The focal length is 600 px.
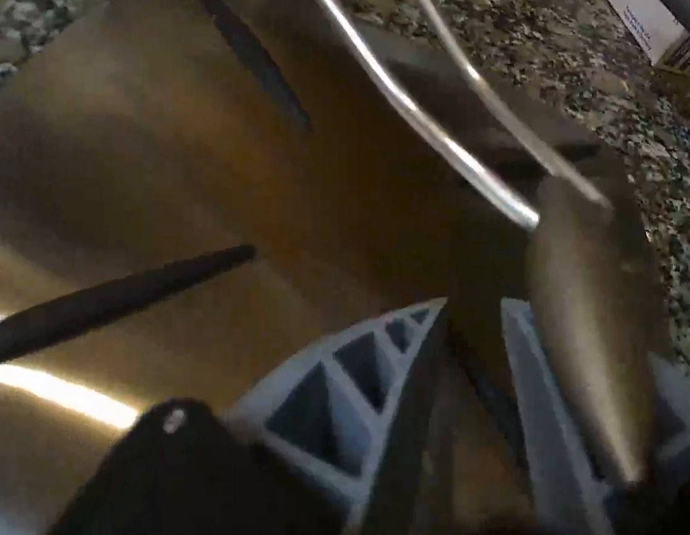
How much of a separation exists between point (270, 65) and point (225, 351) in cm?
8.6

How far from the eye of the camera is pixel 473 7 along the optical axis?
255 millimetres

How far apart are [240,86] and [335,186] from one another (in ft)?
0.131

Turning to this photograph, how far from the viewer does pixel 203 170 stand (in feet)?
0.453

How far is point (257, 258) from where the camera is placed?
0.423 feet

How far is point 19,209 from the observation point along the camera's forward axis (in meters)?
0.121

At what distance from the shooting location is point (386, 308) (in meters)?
0.130

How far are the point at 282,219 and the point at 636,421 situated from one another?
0.276ft

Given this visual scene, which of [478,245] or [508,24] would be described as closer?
[478,245]

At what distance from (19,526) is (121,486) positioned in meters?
0.033

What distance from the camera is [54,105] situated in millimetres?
138

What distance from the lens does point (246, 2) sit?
18.4 cm

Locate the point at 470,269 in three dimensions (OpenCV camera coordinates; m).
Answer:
(0.028, 0.002, 0.141)

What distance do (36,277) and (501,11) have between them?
0.228 m

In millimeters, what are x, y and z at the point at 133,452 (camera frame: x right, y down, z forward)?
(-26, 23, 80)

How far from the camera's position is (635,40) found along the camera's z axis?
287 mm

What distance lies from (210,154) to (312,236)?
0.101 feet

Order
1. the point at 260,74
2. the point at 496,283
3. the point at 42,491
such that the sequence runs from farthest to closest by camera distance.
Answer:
1. the point at 260,74
2. the point at 496,283
3. the point at 42,491

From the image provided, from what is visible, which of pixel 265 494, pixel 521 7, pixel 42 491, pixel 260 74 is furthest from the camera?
pixel 521 7

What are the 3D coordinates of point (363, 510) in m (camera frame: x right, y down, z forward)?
(0.002, 0.028, 0.073)

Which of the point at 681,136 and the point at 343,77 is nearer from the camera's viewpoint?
the point at 343,77

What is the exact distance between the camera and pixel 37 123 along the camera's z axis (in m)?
0.134
